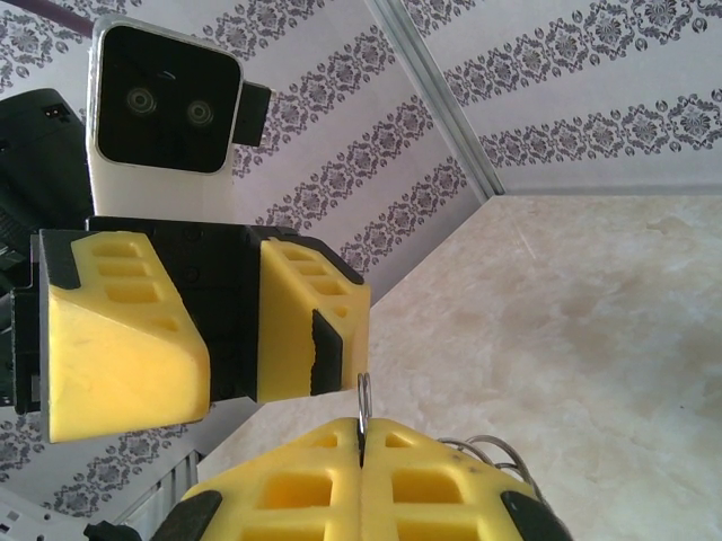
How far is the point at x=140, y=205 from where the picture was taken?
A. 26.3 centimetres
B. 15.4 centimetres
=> B
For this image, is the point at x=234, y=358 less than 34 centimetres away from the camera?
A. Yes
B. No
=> A
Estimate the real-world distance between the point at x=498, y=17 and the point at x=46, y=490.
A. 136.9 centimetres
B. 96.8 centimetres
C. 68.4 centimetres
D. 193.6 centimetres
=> B
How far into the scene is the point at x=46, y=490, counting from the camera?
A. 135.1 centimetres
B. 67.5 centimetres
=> B
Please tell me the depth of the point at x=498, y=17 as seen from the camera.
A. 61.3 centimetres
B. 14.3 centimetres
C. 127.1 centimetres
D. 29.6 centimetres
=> A
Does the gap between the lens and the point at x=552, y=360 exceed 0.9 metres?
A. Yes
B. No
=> B
